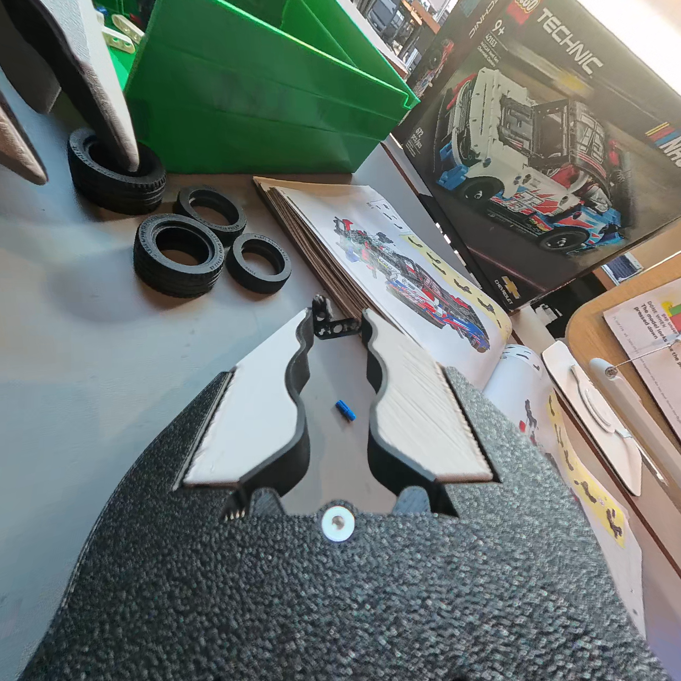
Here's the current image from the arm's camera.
Q: How far do you reckon the surface at column 350, row 156 is from the surface at column 463, row 459? Reply in plain English.
A: Taking depth into account, the surface at column 350, row 156 and the surface at column 463, row 459 are 356 millimeters apart.
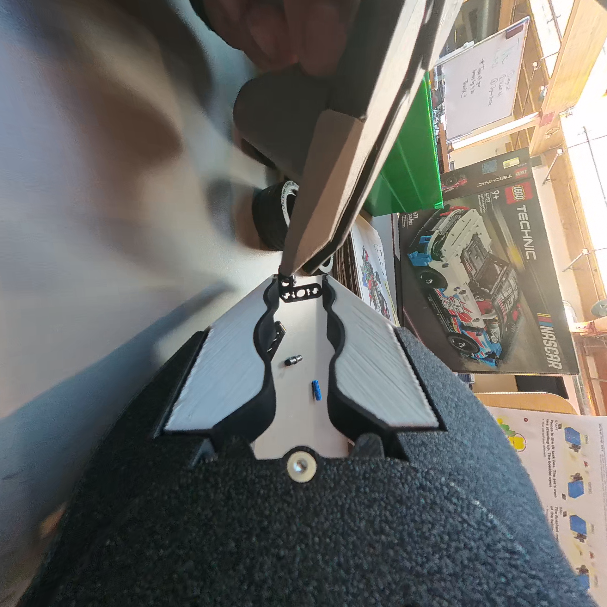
Q: How far do you reckon the surface at column 489, row 166 is from the surface at column 28, row 485? Reply in plain English.
A: Taking depth into account, the surface at column 489, row 166 and the surface at column 28, row 485 are 760 millimeters apart.
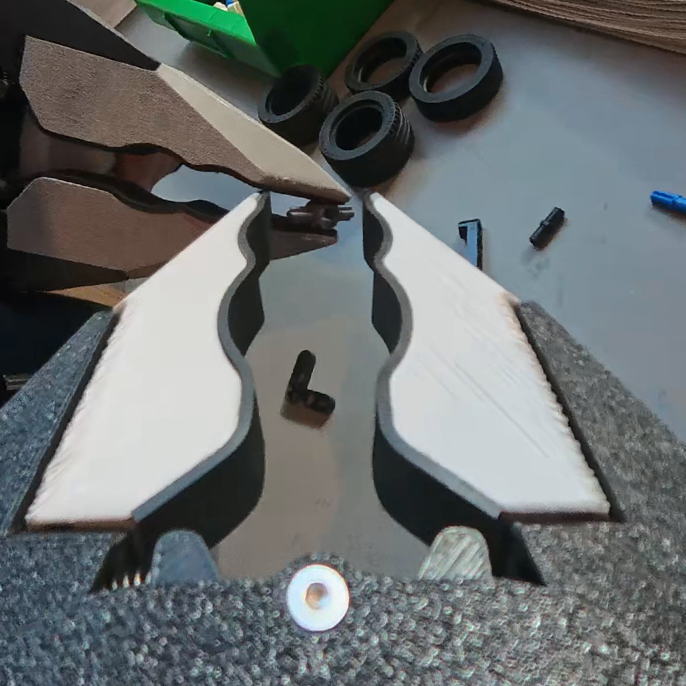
Q: How far do you reckon the surface at column 430, row 388 is from the surface at column 178, row 120? Reply in plain English.
A: Taking depth into account, the surface at column 430, row 388 and the surface at column 178, row 120 are 107 millimeters apart.
